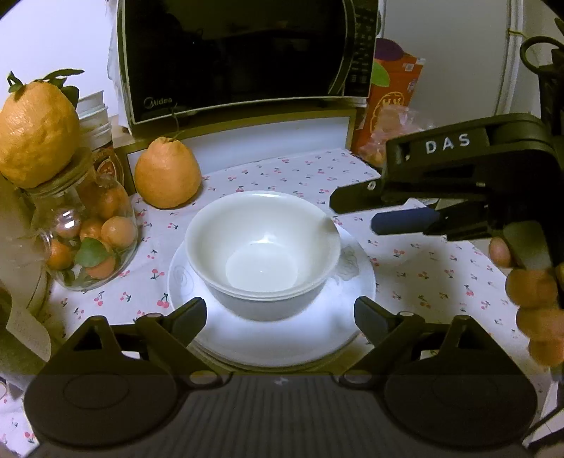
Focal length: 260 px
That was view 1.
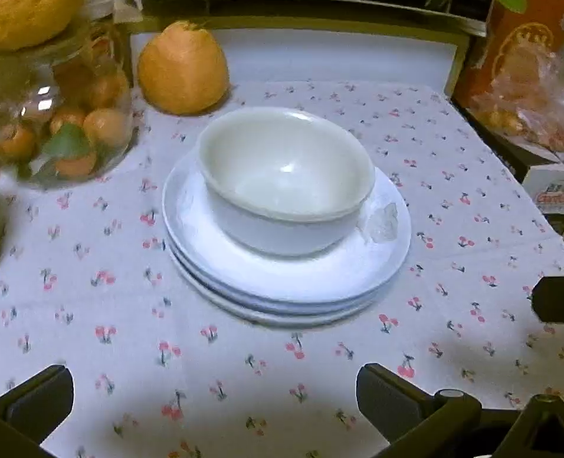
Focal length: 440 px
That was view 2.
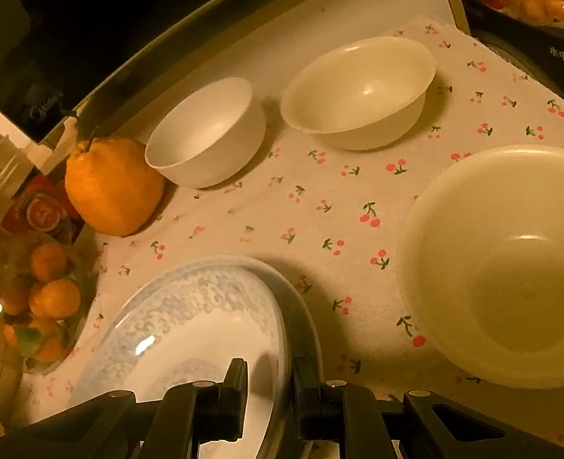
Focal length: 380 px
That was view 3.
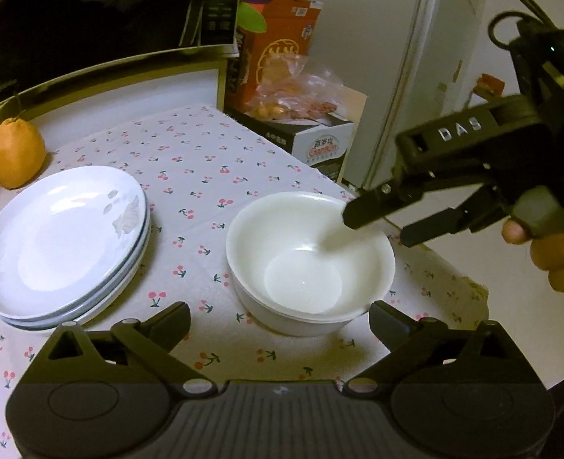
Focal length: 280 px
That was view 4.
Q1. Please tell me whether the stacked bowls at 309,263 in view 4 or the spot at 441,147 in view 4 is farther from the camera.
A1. stacked bowls at 309,263 in view 4

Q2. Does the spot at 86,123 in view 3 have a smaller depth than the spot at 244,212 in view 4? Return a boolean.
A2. false

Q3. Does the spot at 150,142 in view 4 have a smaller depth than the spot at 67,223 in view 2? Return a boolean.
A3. false

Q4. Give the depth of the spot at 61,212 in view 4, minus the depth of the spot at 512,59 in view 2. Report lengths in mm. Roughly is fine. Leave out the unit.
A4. -469

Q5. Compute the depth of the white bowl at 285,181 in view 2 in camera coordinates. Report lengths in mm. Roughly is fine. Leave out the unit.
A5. 327

